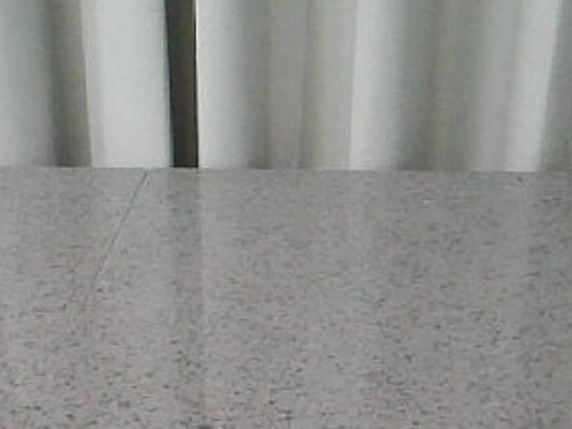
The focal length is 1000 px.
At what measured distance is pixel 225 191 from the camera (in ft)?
2.37

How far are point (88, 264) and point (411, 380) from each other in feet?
0.72

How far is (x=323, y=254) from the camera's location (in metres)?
0.62

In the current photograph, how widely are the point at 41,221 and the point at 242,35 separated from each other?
0.663ft

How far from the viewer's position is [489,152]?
2.523ft

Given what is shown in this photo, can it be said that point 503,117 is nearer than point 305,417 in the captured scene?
No

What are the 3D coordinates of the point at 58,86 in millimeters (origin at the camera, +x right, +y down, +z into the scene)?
(-179, -101, 783)

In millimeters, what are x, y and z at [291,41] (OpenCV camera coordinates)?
(3, -127, 751)

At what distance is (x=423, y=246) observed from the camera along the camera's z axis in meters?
0.63

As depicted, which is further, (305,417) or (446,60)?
(446,60)

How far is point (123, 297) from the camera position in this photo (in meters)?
0.56

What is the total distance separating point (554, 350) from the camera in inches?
20.32

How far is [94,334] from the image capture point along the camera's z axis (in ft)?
1.72

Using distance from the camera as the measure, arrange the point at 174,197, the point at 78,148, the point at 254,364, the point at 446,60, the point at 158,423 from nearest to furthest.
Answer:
the point at 158,423, the point at 254,364, the point at 174,197, the point at 446,60, the point at 78,148

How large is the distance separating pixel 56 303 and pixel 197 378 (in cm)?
11.7

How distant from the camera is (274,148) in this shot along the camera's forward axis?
78.4 cm

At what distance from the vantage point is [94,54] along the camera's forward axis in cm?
75.6

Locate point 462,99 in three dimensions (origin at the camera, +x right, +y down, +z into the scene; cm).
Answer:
(12.8, -8.4, 76.1)

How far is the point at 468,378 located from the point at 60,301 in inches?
8.94

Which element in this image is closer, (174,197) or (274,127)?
(174,197)

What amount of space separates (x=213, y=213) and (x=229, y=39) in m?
0.14

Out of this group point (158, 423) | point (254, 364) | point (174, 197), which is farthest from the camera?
point (174, 197)

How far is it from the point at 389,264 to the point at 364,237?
0.141ft
